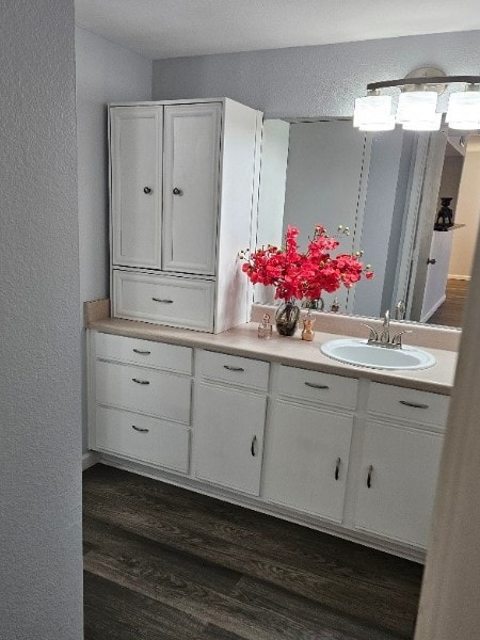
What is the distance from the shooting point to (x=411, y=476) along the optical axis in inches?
85.9

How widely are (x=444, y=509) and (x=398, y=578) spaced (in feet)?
7.39

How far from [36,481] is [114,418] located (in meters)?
1.72

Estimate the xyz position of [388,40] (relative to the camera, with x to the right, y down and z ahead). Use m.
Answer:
(0.64, -1.22, 2.49)

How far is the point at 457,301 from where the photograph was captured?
2075 millimetres

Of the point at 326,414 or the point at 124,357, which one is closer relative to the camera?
the point at 326,414

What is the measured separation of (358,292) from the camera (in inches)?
107

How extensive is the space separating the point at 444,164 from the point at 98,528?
87.0 inches

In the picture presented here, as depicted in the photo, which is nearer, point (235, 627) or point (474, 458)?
point (474, 458)

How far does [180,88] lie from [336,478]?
2158 mm

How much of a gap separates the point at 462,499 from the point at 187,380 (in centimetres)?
244

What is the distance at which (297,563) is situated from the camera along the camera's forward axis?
223 cm

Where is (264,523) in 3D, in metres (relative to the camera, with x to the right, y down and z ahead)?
(0.11, 0.95, 2.51)

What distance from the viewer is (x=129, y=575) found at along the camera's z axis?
2.08m

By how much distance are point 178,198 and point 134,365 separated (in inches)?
33.4

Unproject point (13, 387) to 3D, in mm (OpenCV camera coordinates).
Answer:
(-454, 136, 1068)

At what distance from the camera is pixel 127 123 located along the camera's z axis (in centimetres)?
271

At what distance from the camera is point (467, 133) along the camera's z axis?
2.32 metres

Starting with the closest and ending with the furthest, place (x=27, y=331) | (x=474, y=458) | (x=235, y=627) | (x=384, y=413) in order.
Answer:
(x=474, y=458) < (x=27, y=331) < (x=235, y=627) < (x=384, y=413)

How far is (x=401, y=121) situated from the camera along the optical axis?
8.00 ft

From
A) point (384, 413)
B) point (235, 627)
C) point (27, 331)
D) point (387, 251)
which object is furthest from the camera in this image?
point (387, 251)

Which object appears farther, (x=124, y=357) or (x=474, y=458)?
(x=124, y=357)

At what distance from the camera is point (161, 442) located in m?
2.73
